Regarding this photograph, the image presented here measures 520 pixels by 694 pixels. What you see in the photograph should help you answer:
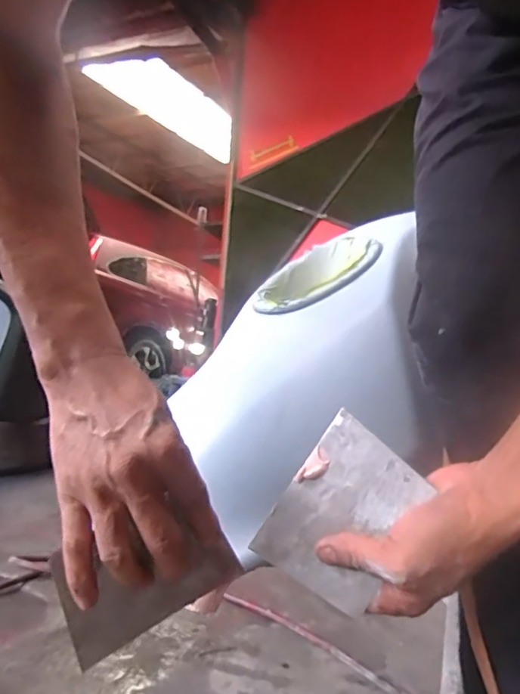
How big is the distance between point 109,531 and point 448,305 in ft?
0.879

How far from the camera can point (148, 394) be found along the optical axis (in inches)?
13.18

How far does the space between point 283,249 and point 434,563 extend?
8.353 ft

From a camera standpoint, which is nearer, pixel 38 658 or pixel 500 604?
pixel 500 604

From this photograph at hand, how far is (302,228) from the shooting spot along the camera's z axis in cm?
271.8

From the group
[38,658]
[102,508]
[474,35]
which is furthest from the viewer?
[38,658]

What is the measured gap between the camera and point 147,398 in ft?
1.090

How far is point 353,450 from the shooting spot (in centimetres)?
37.1

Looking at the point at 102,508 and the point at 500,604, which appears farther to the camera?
the point at 500,604

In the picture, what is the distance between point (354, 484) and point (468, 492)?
0.083 metres

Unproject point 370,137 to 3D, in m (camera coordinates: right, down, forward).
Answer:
(0.565, -1.067, 2.582)

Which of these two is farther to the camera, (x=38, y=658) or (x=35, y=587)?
(x=35, y=587)

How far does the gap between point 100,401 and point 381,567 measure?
0.668 feet

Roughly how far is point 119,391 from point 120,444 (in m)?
0.038

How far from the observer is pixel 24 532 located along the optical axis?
1.263 meters

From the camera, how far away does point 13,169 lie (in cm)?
33.5

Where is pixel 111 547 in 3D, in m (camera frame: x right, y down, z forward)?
(-0.088, 0.119, 0.300)

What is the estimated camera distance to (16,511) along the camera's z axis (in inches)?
54.31

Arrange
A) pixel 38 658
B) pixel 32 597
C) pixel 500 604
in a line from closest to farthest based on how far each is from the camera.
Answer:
pixel 500 604
pixel 38 658
pixel 32 597

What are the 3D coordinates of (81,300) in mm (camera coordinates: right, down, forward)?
(-120, -31, 339)

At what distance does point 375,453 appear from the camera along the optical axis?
1.200 ft

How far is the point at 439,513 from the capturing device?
0.307m

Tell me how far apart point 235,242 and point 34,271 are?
2.544 metres
